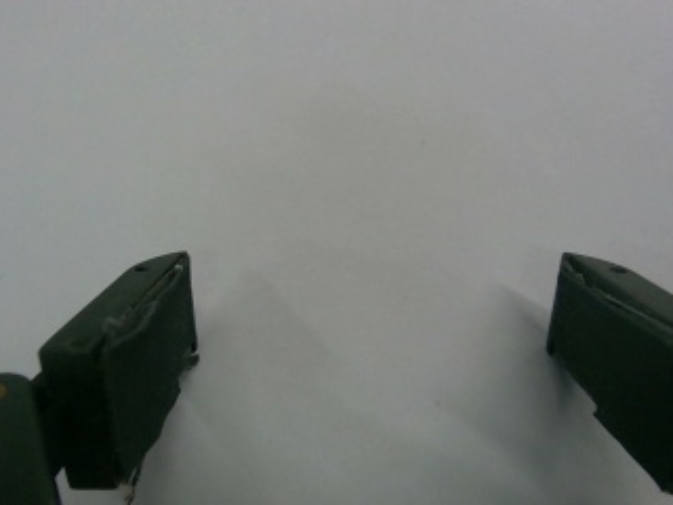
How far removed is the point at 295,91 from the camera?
14.2cm

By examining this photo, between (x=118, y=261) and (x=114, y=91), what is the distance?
0.200 ft

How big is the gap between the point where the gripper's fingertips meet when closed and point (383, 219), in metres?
0.02

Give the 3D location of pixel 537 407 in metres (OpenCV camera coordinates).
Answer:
(0.044, 0.034, 0.100)

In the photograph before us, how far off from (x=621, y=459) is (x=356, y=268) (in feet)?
0.23

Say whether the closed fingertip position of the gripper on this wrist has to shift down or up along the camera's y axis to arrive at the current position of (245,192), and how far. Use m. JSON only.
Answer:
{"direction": "up", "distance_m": 0.023}

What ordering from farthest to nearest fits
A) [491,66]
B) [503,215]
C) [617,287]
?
[491,66] > [503,215] > [617,287]

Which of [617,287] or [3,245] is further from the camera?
[3,245]

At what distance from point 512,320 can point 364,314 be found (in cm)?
3.5

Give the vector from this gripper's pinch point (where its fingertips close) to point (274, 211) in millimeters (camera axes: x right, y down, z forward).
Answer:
(-25, -17, 9)

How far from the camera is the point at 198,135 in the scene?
0.13 metres

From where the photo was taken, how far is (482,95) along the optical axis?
142 mm

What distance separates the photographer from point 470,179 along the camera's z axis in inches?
5.01

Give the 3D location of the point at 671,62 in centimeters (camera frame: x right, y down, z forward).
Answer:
(11.1, -6.3, 15.1)

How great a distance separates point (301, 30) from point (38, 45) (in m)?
0.09

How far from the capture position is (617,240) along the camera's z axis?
119mm

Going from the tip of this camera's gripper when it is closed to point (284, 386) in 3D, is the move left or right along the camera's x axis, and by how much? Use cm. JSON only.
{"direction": "left", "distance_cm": 2.0}

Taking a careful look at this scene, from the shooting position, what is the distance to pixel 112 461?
6.1 cm

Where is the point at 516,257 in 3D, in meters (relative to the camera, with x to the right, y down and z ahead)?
(0.046, 0.001, 0.116)

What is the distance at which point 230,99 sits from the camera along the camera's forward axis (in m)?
0.14

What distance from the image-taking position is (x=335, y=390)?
0.330 feet

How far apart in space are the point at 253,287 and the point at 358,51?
8.9 centimetres

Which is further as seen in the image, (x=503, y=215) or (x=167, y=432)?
(x=503, y=215)

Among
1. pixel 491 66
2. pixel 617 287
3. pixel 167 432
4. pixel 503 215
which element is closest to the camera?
pixel 617 287

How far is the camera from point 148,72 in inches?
5.73

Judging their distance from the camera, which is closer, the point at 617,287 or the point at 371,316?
the point at 617,287
